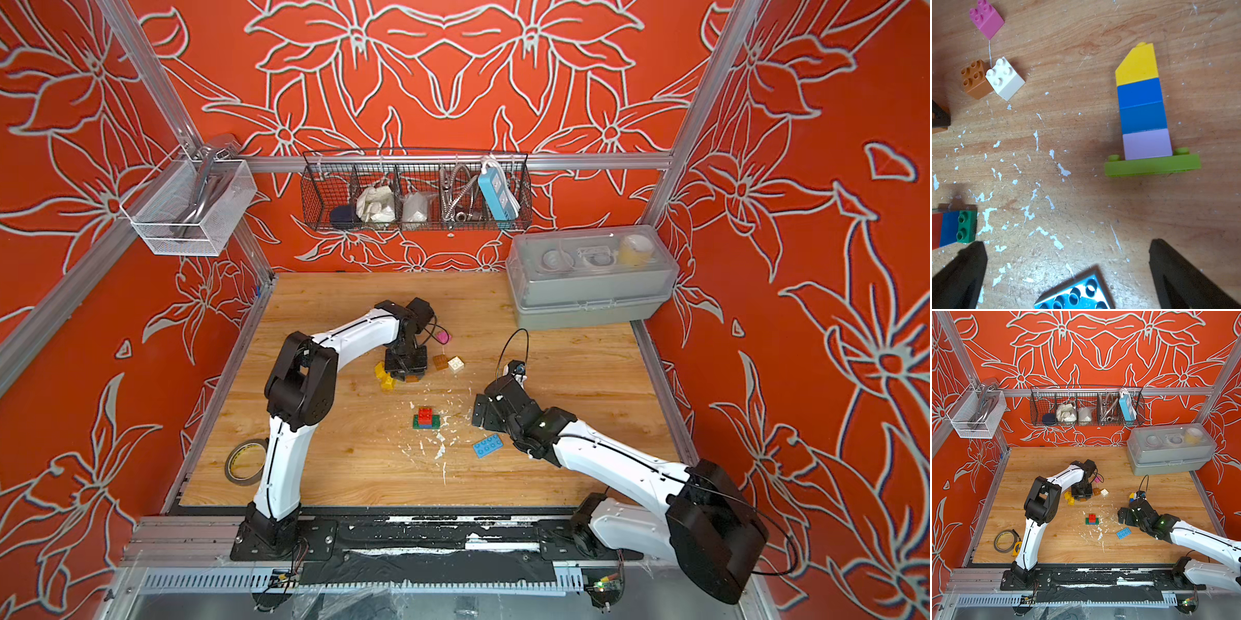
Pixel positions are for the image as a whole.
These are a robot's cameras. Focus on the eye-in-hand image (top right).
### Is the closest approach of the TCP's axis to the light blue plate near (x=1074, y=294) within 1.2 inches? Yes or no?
No

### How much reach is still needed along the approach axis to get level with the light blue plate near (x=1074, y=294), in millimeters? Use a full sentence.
The gripper's remaining advance to be level with the light blue plate near (x=1074, y=294) is 16 millimeters.

